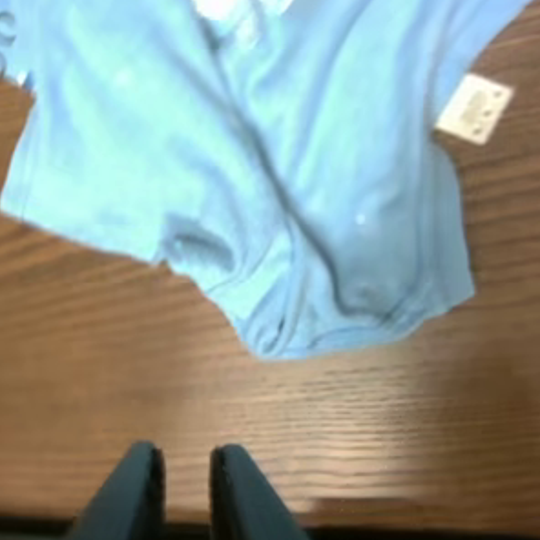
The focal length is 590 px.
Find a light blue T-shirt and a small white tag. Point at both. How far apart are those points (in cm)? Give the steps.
Light blue T-shirt: at (239, 61), depth ≈ 28.6 cm
Small white tag: at (471, 114), depth ≈ 26.5 cm
Difference across the image ≈ 10.7 cm
Depth difference = 28.6 - 26.5 = 2.1 cm
Distance = √(difference across the image² + depth difference²) = √(10.7² + 2.1²) = 10.9 cm
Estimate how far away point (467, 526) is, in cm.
30.3
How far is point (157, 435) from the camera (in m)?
0.364
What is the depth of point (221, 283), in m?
0.295
